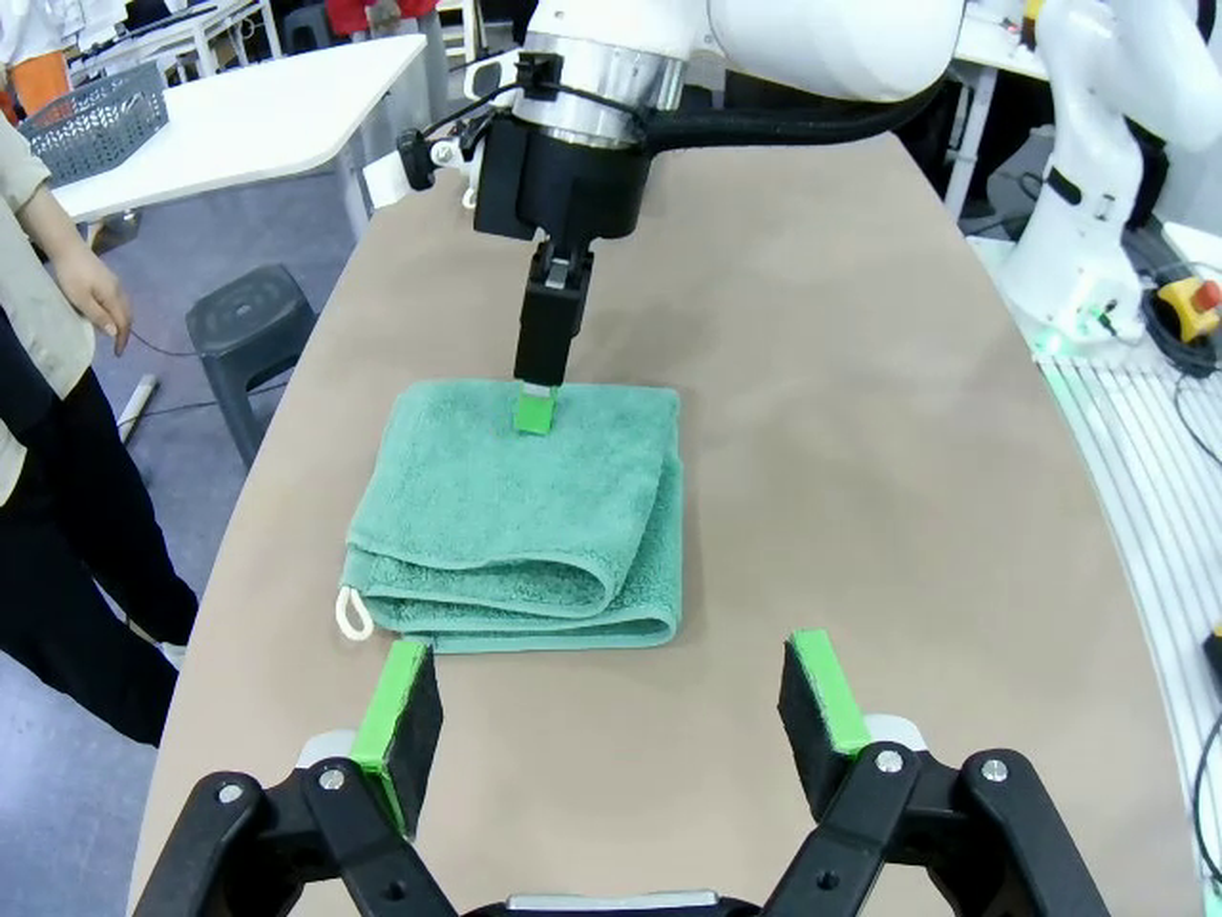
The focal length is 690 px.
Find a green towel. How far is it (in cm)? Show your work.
Pixel: (499, 539)
Edges: (356, 516), (680, 516)
Size in the image = 680 - 356 = 324 px
Physical size ~ 18.8 cm
Distance from the camera = focal length * physical size / size in the image = 690 * 18.8 / 324 = 40.0 cm
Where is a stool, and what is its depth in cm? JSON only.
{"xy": [252, 325], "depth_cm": 129.4}
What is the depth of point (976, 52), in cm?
138.5
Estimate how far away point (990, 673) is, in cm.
33.7
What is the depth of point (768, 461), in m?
0.435
